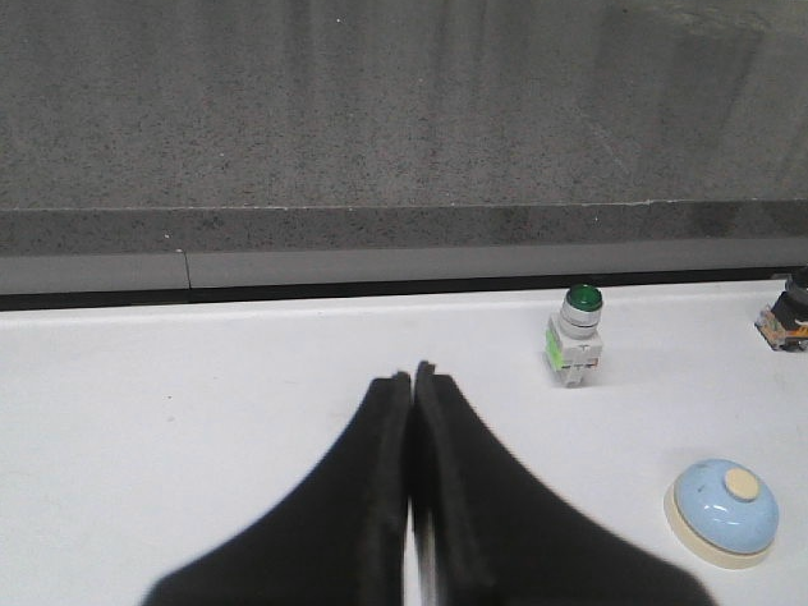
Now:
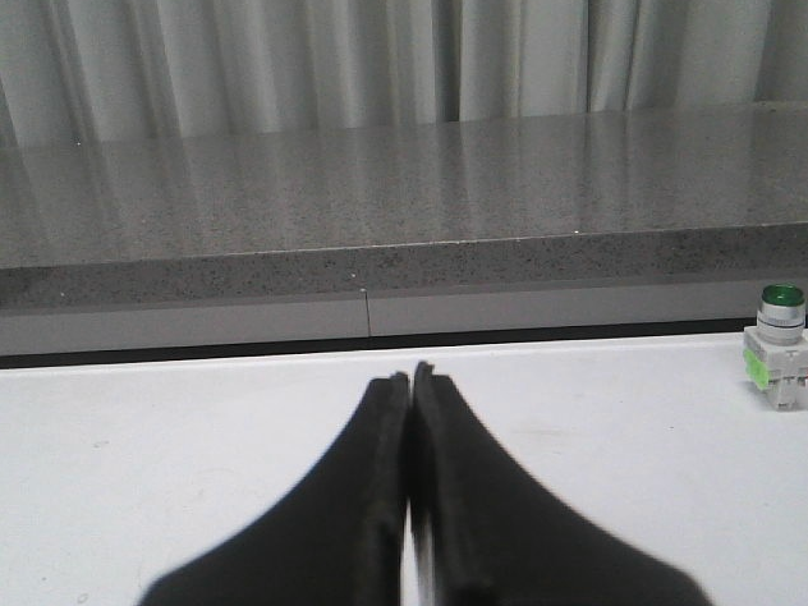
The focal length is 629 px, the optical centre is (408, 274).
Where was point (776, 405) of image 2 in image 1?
[566, 383]
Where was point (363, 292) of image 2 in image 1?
[180, 252]
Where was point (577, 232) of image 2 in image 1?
[411, 201]
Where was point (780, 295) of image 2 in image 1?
[583, 301]
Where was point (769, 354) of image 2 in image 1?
[564, 347]
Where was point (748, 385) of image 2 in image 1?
[545, 357]
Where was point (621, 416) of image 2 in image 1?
hidden
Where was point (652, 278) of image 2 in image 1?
[478, 246]
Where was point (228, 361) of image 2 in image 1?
[24, 317]
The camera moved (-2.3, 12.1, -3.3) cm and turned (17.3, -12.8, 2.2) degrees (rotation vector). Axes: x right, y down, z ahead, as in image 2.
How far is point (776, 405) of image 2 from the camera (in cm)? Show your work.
Match in image 1: (566, 383)
Lens distortion: small
Corrected for the turn = (566, 383) rotated by (-17.3, 12.8, -2.2) degrees = (766, 608)
Disparity in y = 608 - 405 = 203 px
Pixels from centre = 608 - 274 = 334 px
Depth = (focal length · move down - pixels from centre · move ahead) / disparity = (629 · 12.1 - 334 · (-3.3)) / 203 = (7610.9 - (-1102.2)) / 203 = 8713.1 / 203 = 42.9 cm
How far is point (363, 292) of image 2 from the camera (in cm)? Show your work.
Match in image 1: (180, 252)
Lens distortion: small
Corrected for the turn = (180, 252) rotated by (-17.3, 12.8, -2.2) degrees = (328, 449)
Disparity in y = 449 - 292 = 157 px
Pixels from centre = 449 - 274 = 175 px
Depth = (focal length · move down - pixels from centre · move ahead) / disparity = (629 · 12.1 - 175 · (-3.3)) / 157 = (7610.9 - (-577.5)) / 157 = 8188.4 / 157 = 52.2 cm
